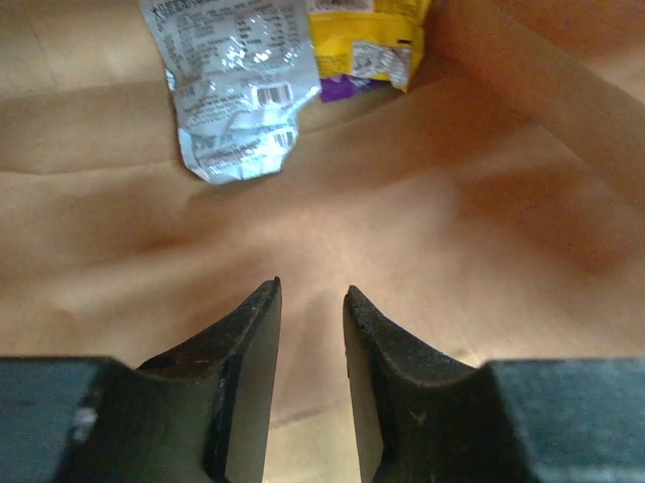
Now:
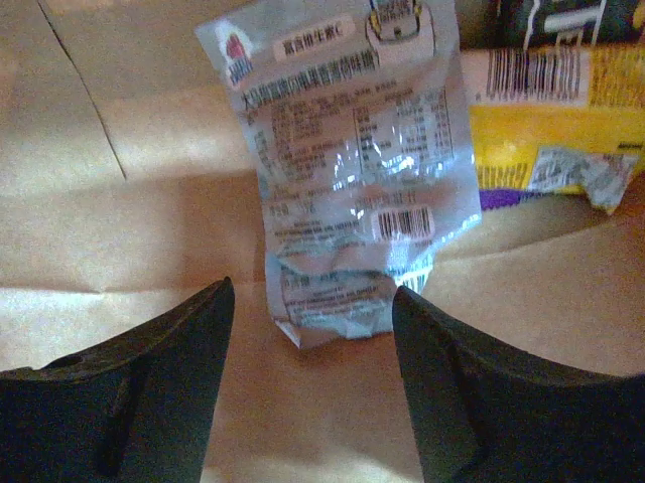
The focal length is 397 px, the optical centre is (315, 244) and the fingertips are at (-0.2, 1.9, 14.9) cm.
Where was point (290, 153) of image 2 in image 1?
[193, 47]
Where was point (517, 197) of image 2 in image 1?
[349, 88]
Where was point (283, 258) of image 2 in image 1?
[192, 127]
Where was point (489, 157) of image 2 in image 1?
[322, 49]
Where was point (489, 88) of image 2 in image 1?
[317, 3]
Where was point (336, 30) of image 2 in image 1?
out of view
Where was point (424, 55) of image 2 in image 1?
out of view
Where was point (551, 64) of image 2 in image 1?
out of view
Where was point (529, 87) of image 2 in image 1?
[340, 2]
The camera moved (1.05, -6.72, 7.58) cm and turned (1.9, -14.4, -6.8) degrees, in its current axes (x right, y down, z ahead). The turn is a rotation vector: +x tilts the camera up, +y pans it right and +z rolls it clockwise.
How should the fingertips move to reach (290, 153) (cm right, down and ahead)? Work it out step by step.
In image 1: (193, 47)
Lens distortion: small
With the camera's turn undone = (193, 47) rotated by (-1.9, 14.4, 6.8) degrees = (319, 63)
Shift in y = 63 - 153 = -90 px
Pixels from centre = 63 - 244 = -181 px
Depth = (focal length * move down - pixels from centre * move ahead) / shift = (397 * (-6.72) - (-181) * 7.58) / (-90) = (-2667.84 - (-1371.98)) / (-90) = -1295.86 / (-90) = 14.4 cm
Right of the camera = (x - centre x) * depth / focal length = (290 - 315) * 14.4 / 397 = -0.9 cm
Down from the camera = (y - centre y) * depth / focal length = (153 - 244) * 14.4 / 397 = -3.3 cm
From the fingertips = (right, down, depth) - fingertips = (-0.9, -3.3, 14.4) - (-0.2, 1.9, 14.9) = (-0.7, -5.2, -0.5) cm
Would the fingertips close on that exact spot? no
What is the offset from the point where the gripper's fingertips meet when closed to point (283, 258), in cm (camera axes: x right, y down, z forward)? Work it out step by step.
In image 1: (192, 127)
Lens distortion: small
With the camera's turn undone = (192, 127) rotated by (-1.9, 14.4, 6.8) degrees = (309, 138)
Shift in y = 138 - 258 = -120 px
Pixels from centre = 138 - 244 = -106 px
Depth = (focal length * move down - pixels from centre * move ahead) / shift = (397 * (-6.72) - (-106) * 7.58) / (-120) = (-2667.84 - (-803.48)) / (-120) = -1864.36 / (-120) = 15.5 cm
Right of the camera = (x - centre x) * depth / focal length = (283 - 315) * 15.5 / 397 = -1.2 cm
Down from the camera = (y - centre y) * depth / focal length = (258 - 244) * 15.5 / 397 = 0.5 cm
From the fingertips = (right, down, depth) - fingertips = (-1.2, 0.5, 15.5) - (-0.2, 1.9, 14.9) = (-1.0, -1.4, 0.6) cm
Would the fingertips close on that exact spot? maybe
